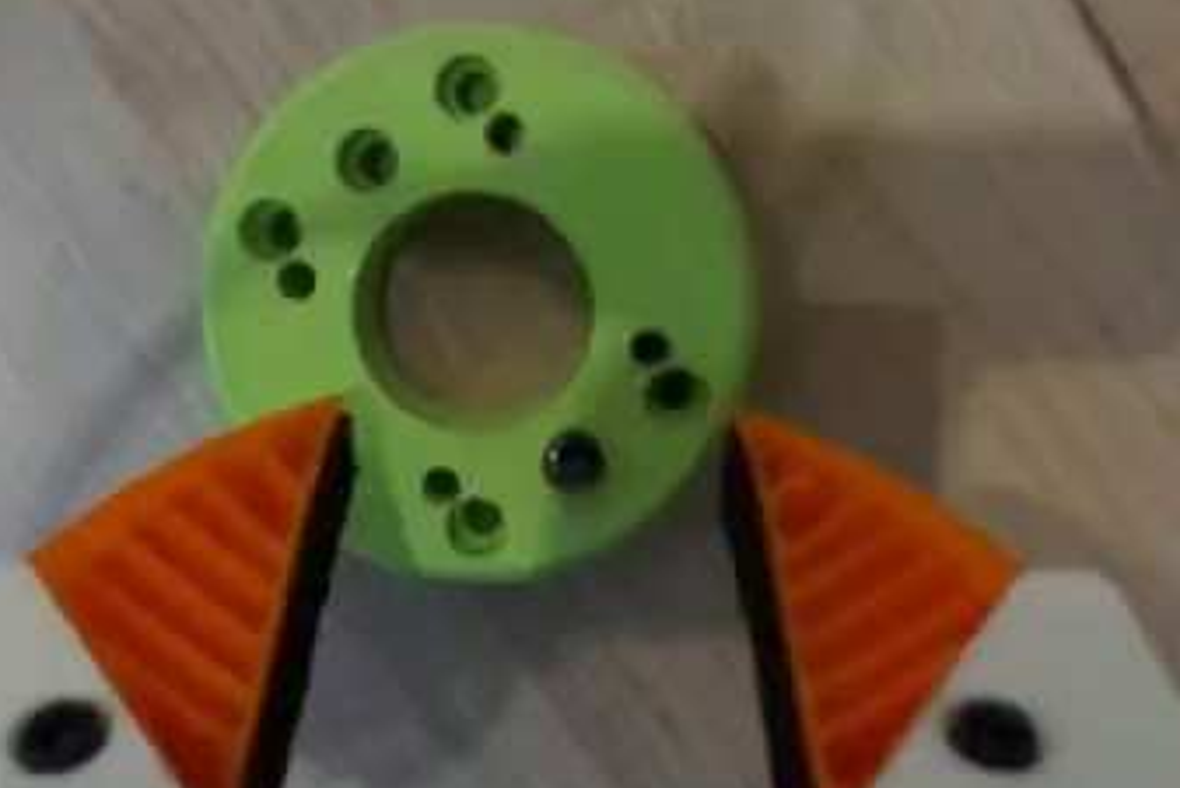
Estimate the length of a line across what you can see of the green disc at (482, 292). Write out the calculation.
Physical size ≈ 8.6 cm
Edges: (294, 93), (671, 493)
Size in pixels = √((671 - 294)² + (493 - 93)²) = 550 px
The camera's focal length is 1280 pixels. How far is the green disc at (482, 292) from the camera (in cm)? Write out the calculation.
Depth = focal length × physical size / size in pixels = 1280 × 8.6 / 550 = 20.0 cm
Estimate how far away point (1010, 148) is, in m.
0.21
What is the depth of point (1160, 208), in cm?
20.7
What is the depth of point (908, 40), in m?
0.21
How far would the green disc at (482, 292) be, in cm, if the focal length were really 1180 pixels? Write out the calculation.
Depth = focal length × physical size / size in pixels = 1180 × 8.6 / 550 = 18.5 cm
